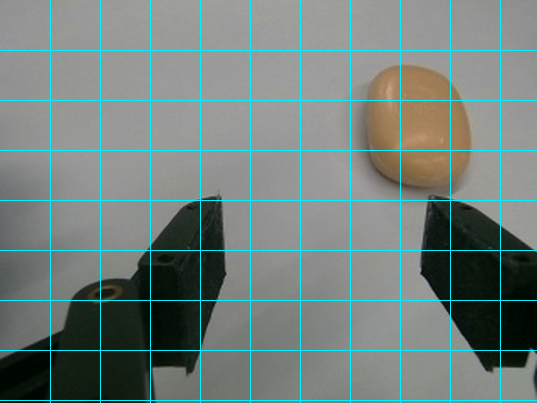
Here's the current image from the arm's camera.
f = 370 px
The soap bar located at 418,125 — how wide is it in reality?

56 millimetres

